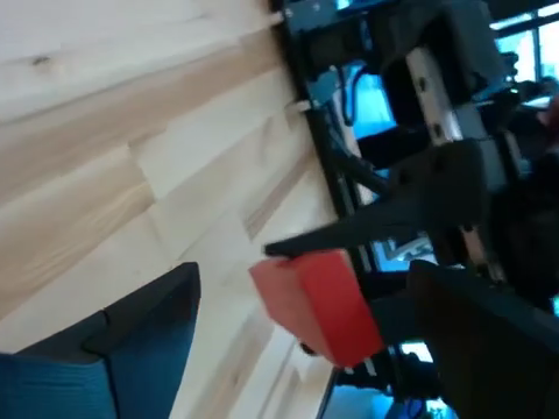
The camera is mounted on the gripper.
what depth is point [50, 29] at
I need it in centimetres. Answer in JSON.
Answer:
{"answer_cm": 20.5}
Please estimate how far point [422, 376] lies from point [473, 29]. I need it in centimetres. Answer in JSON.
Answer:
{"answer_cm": 69.5}
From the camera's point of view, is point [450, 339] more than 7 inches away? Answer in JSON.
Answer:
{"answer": false}
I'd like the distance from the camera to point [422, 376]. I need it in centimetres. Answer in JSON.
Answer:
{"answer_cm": 69.7}
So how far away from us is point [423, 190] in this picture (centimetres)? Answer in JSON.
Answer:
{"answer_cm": 13.9}
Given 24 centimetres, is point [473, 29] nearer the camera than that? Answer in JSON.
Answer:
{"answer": true}
